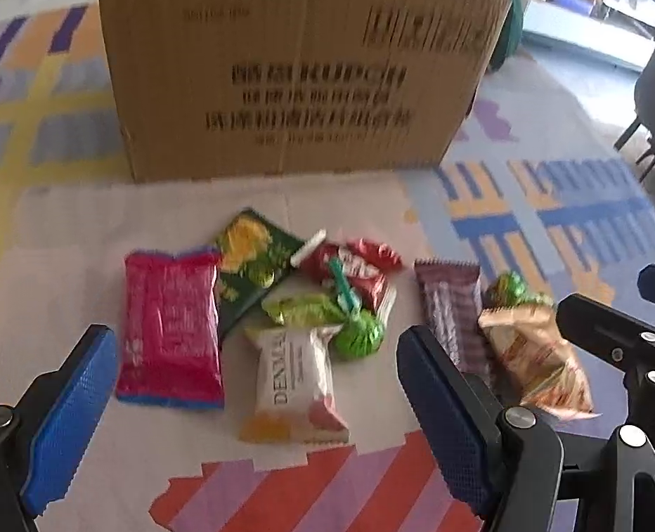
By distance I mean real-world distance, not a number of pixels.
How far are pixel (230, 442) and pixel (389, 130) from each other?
~0.211 metres.
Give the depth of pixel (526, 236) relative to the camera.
~0.304 metres.
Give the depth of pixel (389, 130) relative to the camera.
~0.274 metres.
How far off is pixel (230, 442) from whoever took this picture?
~0.194 metres.
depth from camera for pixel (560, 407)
~0.200 metres.
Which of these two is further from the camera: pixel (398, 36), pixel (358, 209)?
Pixel (358, 209).
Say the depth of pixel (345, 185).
~0.298 metres.
